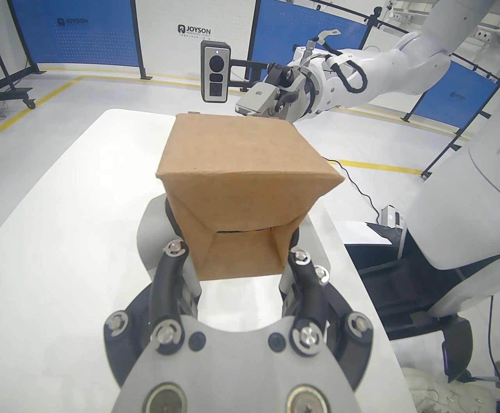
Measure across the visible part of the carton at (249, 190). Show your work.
Real size ≈ 10.2 cm
Opposite edges: (245, 277), (253, 117)
Size in pixels = √((253 − 245)² + (277 − 117)²) = 160 px
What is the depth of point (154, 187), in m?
0.376
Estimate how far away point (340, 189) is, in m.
1.492
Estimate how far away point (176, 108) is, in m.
2.046
